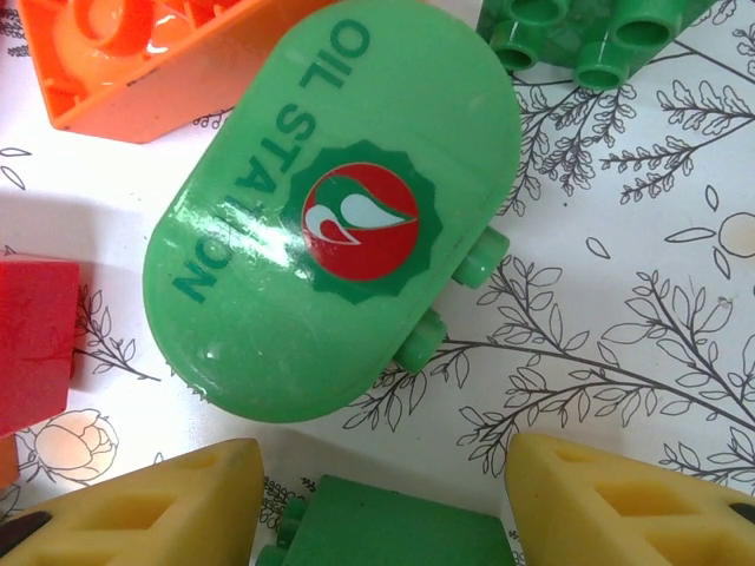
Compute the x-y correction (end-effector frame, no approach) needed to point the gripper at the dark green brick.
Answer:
Right: 0.0 inches, down: 0.2 inches
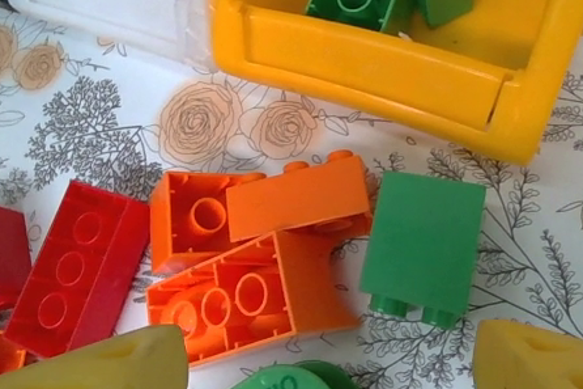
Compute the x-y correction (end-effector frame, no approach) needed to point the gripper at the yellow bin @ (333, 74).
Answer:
Right: 0.1 inches, up: 0.9 inches
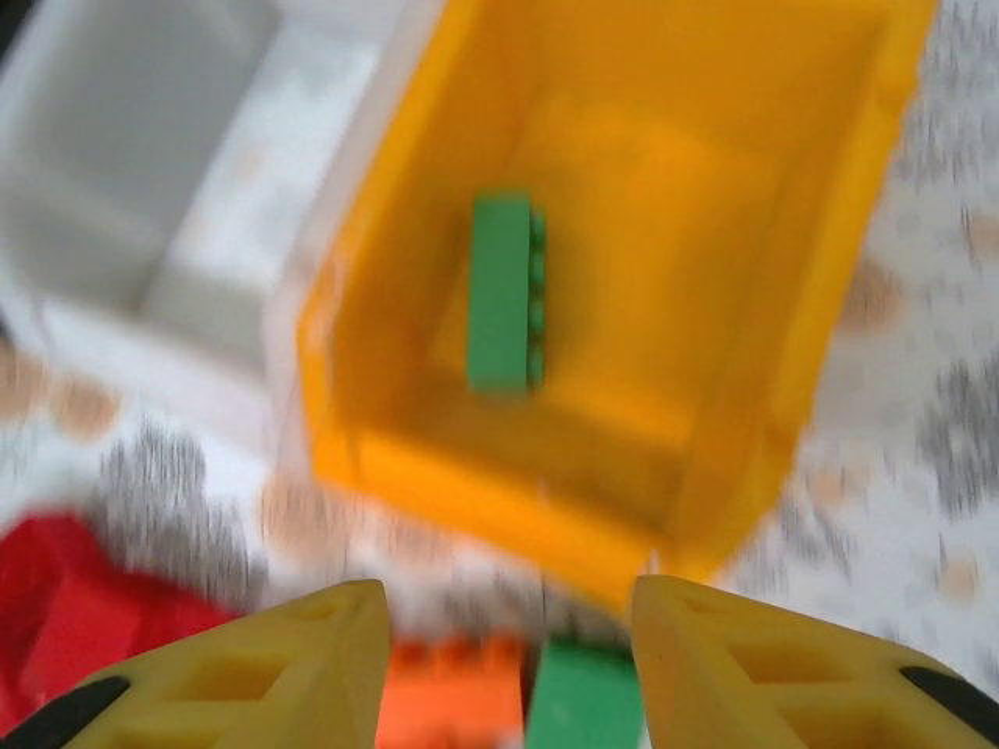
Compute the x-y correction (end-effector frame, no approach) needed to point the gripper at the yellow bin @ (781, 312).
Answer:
Right: 2.8 inches, up: 0.8 inches
